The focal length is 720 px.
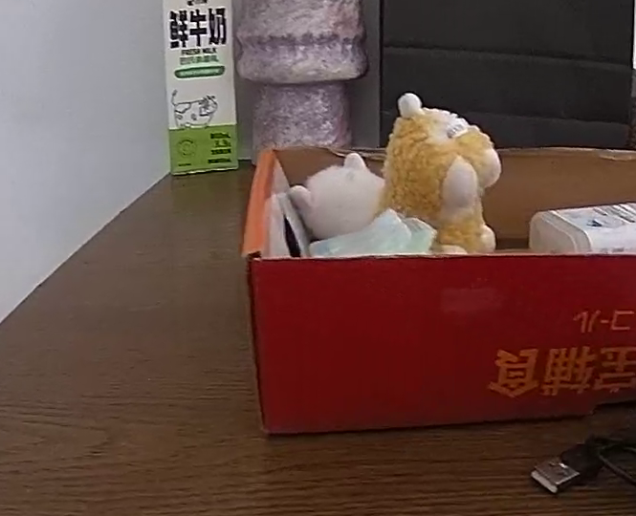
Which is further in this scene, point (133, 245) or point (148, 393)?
point (133, 245)

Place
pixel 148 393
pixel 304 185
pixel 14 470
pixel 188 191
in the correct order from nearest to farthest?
pixel 14 470 < pixel 148 393 < pixel 304 185 < pixel 188 191

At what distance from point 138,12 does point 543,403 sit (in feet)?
2.336

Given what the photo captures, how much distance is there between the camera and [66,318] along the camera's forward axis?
0.395m

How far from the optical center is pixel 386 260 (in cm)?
24.2

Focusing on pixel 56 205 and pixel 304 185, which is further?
pixel 56 205

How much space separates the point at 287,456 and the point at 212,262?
9.27 inches

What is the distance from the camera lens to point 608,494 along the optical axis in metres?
0.224

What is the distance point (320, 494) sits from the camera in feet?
0.774

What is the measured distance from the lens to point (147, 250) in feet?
1.671

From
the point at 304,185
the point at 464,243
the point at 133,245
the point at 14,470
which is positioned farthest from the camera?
the point at 133,245

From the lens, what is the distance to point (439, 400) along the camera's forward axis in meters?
0.264

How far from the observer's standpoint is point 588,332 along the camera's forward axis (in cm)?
25.4

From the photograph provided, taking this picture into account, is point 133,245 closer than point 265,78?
Yes

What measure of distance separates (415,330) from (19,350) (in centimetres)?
22.2

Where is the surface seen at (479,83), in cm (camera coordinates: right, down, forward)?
(15.8, -17.8, 69.1)

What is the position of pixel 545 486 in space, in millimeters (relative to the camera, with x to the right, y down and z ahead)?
(78, 78, 229)

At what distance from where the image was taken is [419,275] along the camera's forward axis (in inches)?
9.62

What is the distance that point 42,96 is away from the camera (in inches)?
33.24

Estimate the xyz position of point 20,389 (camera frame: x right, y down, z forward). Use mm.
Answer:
(-142, 58, 316)

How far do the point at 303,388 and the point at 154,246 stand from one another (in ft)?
0.960

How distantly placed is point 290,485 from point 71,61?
0.734 m

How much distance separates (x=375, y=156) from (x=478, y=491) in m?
0.273
